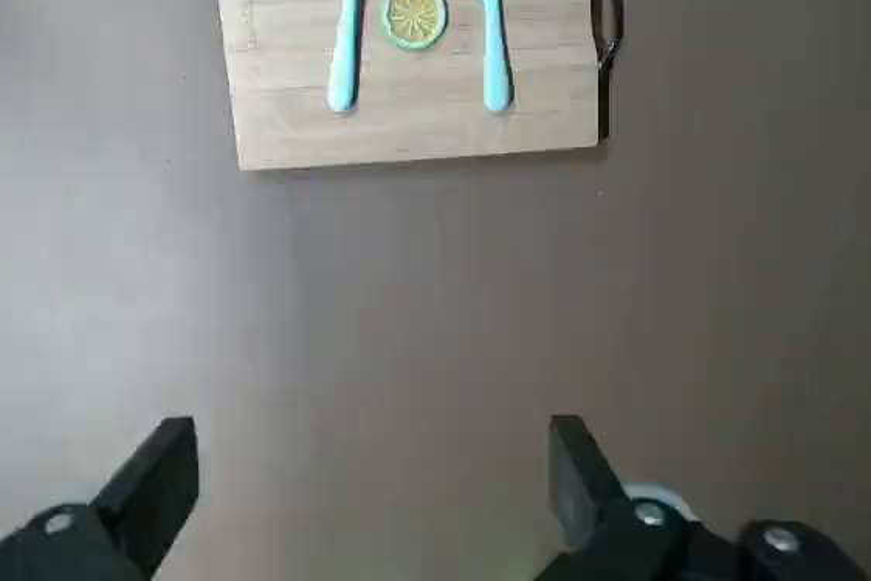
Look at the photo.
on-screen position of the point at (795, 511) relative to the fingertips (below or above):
below
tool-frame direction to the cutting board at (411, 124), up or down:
up
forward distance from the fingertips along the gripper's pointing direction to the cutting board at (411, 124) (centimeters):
40.9
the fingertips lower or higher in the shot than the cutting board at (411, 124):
lower
